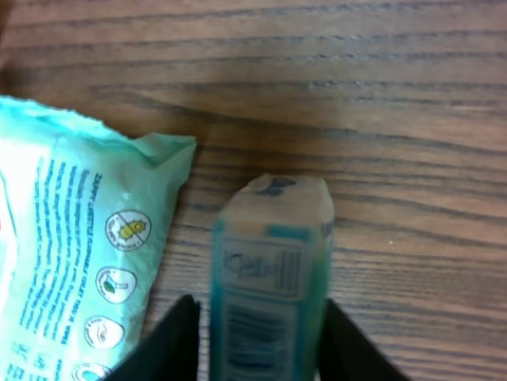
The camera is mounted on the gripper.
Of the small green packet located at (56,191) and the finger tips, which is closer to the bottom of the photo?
the finger tips
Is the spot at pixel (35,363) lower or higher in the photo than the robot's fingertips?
lower
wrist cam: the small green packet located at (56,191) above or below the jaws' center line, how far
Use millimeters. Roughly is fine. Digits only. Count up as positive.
32
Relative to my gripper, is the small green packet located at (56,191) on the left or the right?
left
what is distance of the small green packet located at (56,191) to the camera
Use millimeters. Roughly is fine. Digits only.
93
